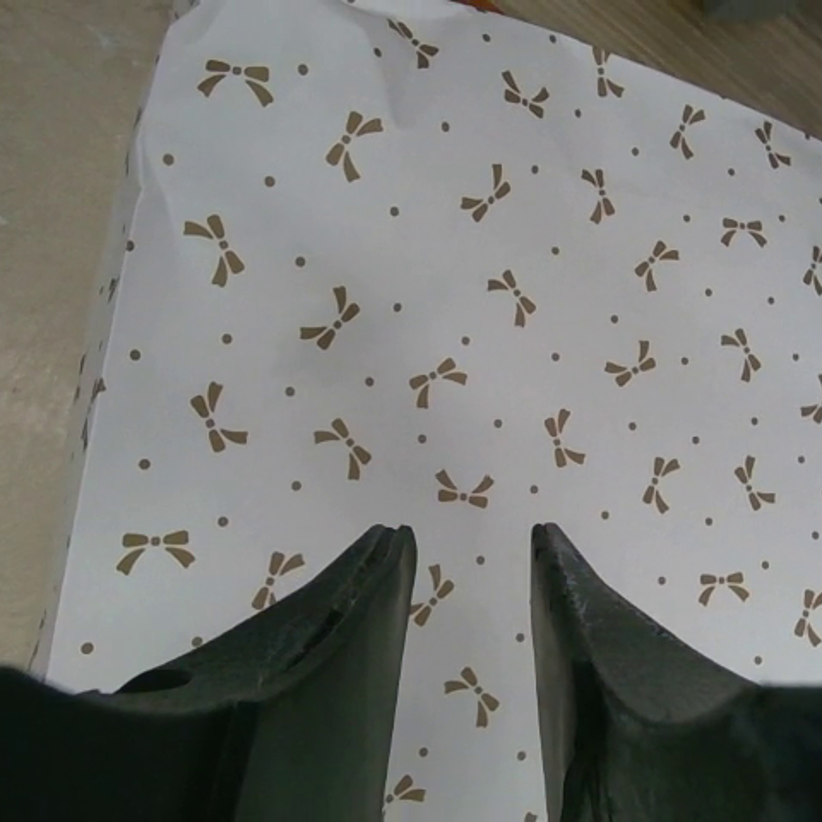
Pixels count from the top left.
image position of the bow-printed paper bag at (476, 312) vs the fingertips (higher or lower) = Higher.
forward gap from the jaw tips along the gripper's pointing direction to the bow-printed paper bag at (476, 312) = 9.1 cm.
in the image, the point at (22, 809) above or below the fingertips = Below.
